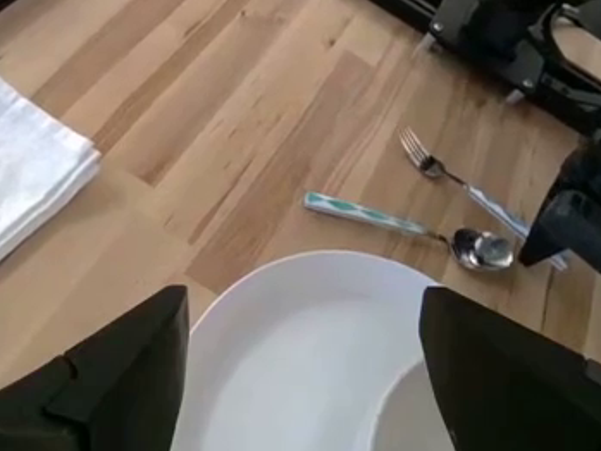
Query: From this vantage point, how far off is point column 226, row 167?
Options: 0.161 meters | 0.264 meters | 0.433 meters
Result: 0.433 meters
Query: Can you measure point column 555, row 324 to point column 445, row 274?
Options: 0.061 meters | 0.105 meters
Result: 0.105 meters
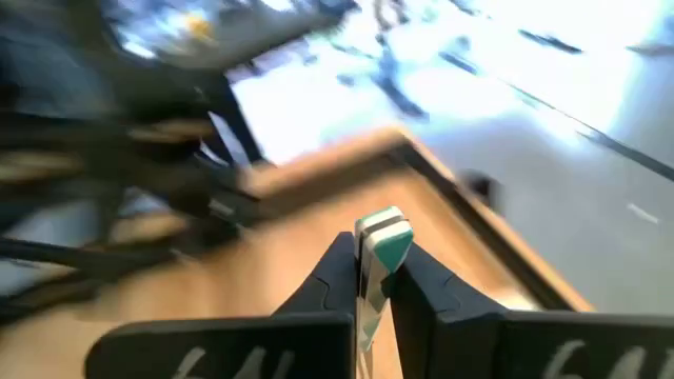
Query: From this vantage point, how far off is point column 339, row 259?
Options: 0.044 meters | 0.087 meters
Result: 0.087 meters
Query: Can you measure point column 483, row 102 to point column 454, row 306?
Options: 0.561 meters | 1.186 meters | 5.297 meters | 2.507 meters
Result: 2.507 meters
